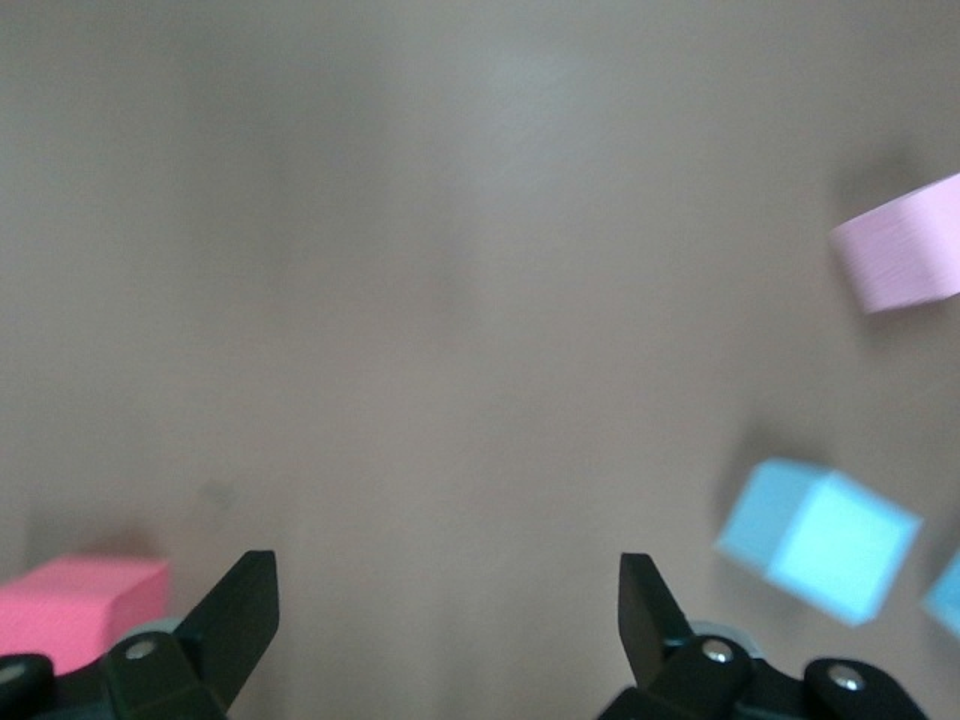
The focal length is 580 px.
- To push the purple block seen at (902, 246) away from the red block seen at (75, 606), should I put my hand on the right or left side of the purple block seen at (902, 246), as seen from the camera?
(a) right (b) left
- b
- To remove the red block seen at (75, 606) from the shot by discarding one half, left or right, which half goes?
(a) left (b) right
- a
